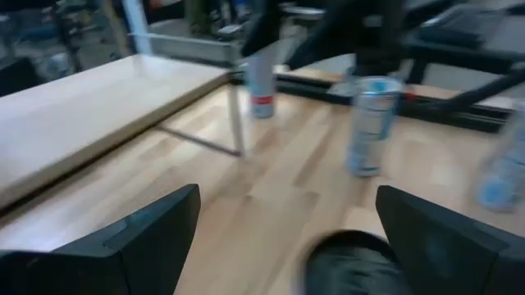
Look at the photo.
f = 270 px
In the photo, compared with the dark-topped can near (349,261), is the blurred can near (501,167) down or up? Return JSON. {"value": "up"}
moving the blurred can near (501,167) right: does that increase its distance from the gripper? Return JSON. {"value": true}
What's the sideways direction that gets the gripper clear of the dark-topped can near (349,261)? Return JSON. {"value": "left"}
